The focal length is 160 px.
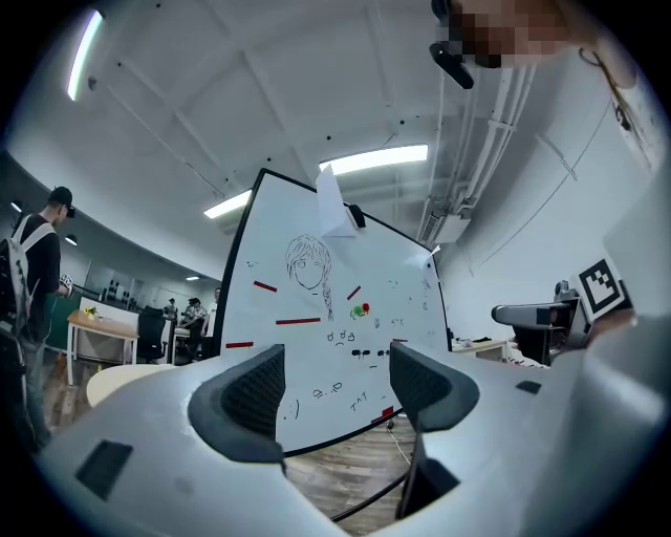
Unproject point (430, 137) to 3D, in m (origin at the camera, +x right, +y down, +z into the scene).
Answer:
(1.372, -1.947, 1.758)

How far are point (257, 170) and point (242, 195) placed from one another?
85.1 centimetres

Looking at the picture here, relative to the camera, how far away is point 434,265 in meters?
1.05

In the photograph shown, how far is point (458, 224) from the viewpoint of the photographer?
2547 mm

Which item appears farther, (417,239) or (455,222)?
(417,239)

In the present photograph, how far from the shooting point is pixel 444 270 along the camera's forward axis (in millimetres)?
4110

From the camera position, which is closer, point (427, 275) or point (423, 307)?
point (423, 307)

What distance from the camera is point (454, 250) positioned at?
348.9 centimetres

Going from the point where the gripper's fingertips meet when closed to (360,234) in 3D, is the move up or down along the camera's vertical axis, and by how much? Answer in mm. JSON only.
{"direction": "up", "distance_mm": 203}

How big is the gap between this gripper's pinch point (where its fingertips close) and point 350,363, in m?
0.43

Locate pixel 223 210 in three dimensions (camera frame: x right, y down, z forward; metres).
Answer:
(-1.800, -0.923, 2.105)

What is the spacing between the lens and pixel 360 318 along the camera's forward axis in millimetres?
534

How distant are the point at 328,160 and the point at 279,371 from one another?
1895 mm

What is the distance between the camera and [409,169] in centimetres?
220.3

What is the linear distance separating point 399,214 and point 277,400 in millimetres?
3619

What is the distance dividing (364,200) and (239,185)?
2453 mm

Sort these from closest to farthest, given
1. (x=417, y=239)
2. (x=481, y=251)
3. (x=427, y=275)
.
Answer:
(x=427, y=275) → (x=481, y=251) → (x=417, y=239)

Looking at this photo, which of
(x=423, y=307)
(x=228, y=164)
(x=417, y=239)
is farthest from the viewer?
(x=417, y=239)

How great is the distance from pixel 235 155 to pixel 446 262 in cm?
539.5

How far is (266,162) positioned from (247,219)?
261.5cm

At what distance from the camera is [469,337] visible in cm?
285.5

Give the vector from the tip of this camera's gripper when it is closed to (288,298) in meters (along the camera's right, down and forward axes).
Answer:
(-0.143, 0.029, 0.312)

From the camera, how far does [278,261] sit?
0.44 meters

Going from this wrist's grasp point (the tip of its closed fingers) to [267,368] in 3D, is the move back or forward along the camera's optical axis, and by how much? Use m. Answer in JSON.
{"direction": "back", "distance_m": 0.043}

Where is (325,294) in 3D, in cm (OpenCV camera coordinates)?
(-3.9, 8.0, 49.1)

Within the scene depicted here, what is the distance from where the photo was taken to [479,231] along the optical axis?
2.47 metres

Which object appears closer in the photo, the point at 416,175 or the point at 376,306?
the point at 376,306
